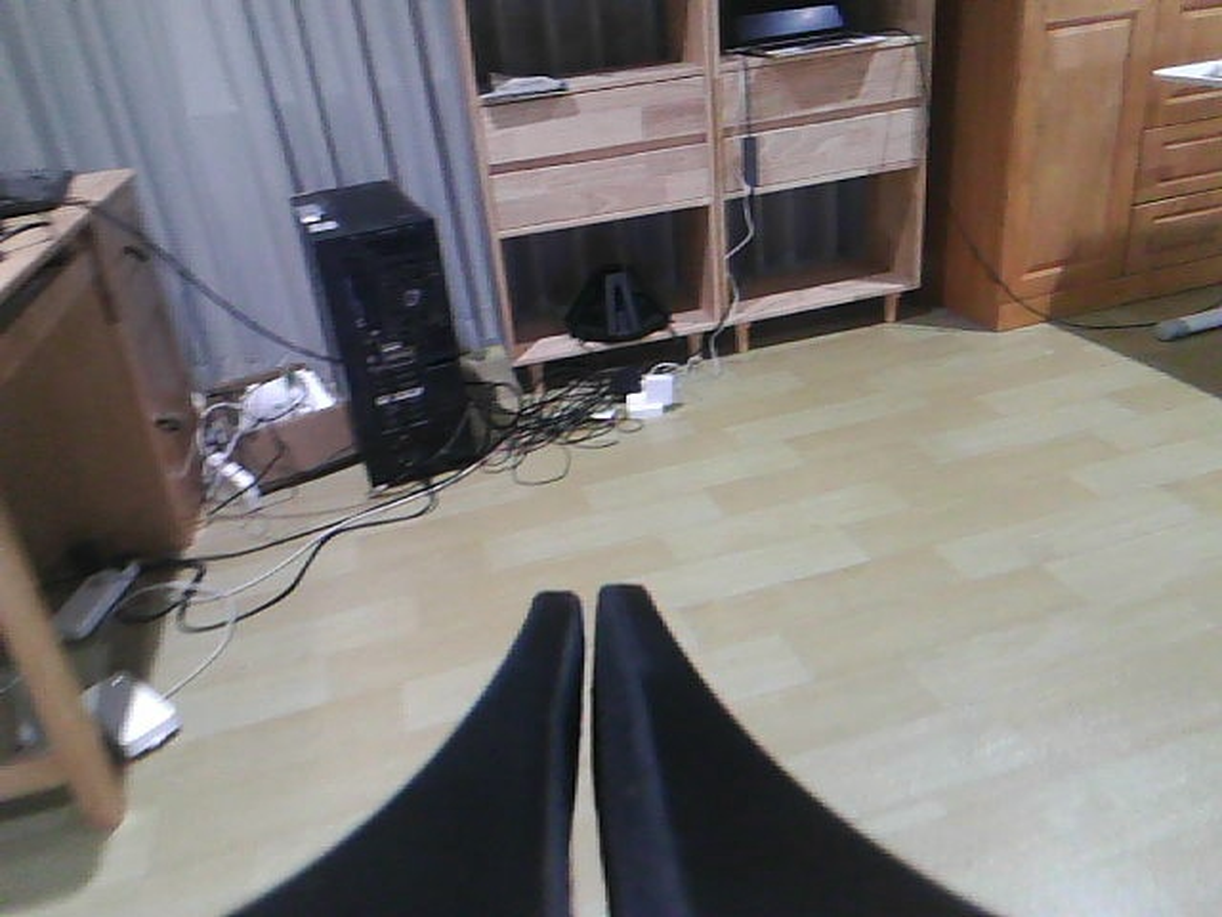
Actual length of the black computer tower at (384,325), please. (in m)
Approx. 0.70 meters.

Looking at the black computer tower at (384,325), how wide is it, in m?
Approx. 0.25 meters.

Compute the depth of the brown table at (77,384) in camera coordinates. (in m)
Approx. 1.82 meters.

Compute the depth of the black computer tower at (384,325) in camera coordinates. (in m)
Approx. 2.00 meters.

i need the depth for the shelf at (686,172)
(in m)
Approx. 2.35 meters.

